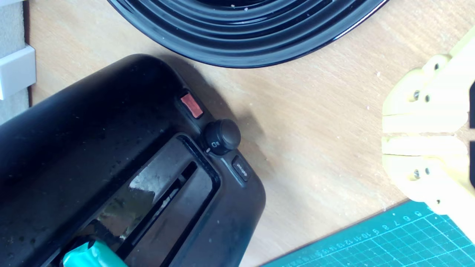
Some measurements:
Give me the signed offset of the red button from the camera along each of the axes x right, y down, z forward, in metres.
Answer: (-0.042, -0.040, 0.281)
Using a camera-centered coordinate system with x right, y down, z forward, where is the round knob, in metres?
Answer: (-0.008, -0.009, 0.274)
